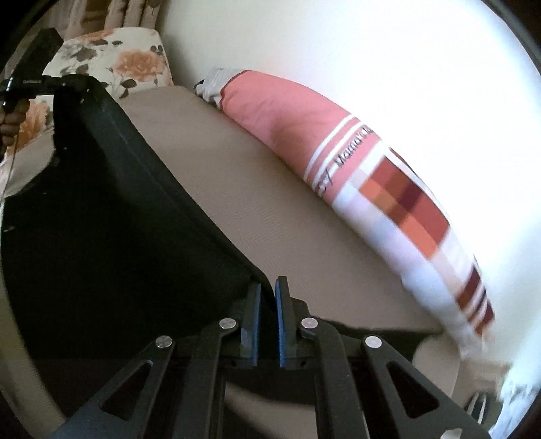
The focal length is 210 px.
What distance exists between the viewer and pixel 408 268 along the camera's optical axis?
34.2 cm

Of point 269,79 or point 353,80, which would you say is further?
point 269,79

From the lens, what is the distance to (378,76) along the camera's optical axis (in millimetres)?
282

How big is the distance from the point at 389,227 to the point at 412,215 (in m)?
0.049

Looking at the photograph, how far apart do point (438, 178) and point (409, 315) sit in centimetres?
27.6

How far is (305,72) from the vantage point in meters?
0.374

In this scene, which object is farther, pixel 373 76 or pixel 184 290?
pixel 373 76

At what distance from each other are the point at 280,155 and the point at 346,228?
208 millimetres

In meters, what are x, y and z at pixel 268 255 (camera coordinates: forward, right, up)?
(0.302, 0.001, -0.036)

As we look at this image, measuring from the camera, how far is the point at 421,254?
0.987 feet

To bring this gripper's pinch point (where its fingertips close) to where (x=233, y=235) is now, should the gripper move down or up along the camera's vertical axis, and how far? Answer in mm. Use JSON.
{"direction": "up", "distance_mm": 28}

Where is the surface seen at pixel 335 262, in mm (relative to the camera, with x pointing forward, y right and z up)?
(333, 111, -54)

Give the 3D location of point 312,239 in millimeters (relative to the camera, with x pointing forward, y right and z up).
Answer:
(343, 73, -17)

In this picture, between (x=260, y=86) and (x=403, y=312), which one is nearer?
(x=403, y=312)

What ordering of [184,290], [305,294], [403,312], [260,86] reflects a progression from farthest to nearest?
[260,86], [403,312], [305,294], [184,290]

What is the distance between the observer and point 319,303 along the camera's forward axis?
28.4cm

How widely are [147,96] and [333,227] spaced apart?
617mm

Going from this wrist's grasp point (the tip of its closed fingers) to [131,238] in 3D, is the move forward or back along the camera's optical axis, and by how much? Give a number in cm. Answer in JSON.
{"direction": "forward", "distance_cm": 3.4}

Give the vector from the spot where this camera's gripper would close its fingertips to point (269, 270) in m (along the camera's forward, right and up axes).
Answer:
(0.160, 0.000, -0.020)

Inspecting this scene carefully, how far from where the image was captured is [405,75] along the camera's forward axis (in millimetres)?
244

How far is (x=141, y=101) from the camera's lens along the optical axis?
16.62 inches

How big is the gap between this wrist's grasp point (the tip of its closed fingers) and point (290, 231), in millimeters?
213

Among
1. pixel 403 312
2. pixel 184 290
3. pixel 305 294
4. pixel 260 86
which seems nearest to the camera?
pixel 184 290

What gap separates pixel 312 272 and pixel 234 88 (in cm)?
46.3

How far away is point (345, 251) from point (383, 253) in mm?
97

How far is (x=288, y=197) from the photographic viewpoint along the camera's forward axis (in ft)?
1.243

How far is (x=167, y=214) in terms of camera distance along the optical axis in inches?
6.50
